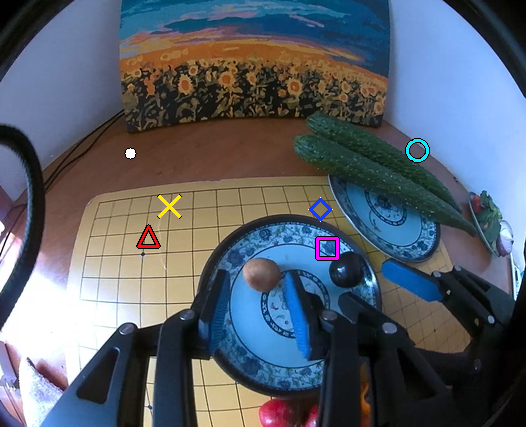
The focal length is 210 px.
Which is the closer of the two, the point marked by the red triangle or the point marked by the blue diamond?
The point marked by the red triangle
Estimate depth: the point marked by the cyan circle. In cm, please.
36.3 cm
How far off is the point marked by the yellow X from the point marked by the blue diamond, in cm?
15.5 cm
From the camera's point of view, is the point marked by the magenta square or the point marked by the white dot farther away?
The point marked by the white dot
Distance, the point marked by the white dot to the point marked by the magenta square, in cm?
27.8 cm
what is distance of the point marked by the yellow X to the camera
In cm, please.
18.8 cm
